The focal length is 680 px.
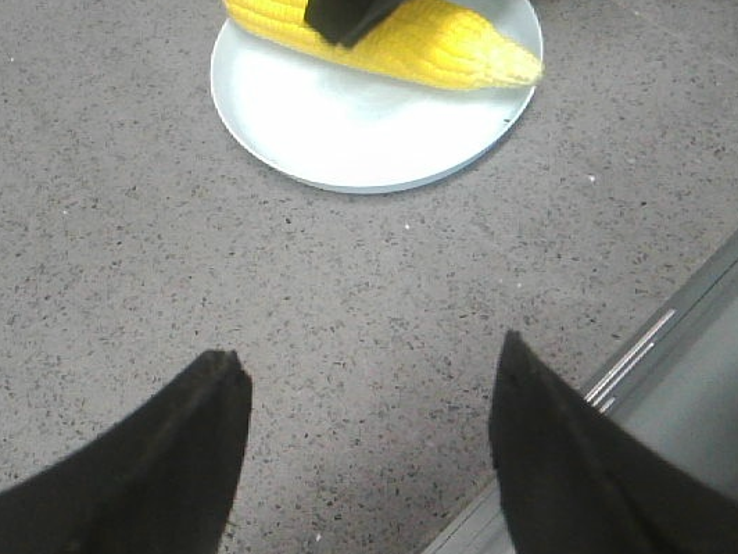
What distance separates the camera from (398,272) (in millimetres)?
326

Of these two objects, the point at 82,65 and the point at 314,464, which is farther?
the point at 82,65

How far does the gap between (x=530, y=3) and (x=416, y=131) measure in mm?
99

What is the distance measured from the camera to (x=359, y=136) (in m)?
0.36

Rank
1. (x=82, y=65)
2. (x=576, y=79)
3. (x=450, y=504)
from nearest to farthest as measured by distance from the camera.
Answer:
1. (x=450, y=504)
2. (x=576, y=79)
3. (x=82, y=65)

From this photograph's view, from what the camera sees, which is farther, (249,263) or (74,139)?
(74,139)

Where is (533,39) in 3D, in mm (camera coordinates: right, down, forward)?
(89, -129, 365)

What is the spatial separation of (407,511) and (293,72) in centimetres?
24.6

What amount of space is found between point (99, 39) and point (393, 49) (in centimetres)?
20.3

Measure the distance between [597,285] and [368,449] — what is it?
127 millimetres

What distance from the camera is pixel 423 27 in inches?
13.21

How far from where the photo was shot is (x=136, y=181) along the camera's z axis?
0.37m

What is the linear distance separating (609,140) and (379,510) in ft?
0.70

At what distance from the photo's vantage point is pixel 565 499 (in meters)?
0.09

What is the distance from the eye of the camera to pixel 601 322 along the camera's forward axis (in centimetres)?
30.5

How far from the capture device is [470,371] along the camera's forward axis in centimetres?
30.1

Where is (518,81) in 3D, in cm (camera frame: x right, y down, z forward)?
(7.5, -9.9, 33.9)

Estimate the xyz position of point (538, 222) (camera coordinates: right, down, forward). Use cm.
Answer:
(8.3, -2.6, 33.1)

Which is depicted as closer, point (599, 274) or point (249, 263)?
point (599, 274)

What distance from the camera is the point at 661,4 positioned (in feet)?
1.27

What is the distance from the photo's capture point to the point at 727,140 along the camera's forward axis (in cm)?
34.0

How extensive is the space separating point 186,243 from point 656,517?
0.30 m

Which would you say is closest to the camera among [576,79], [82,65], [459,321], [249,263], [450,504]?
[450,504]
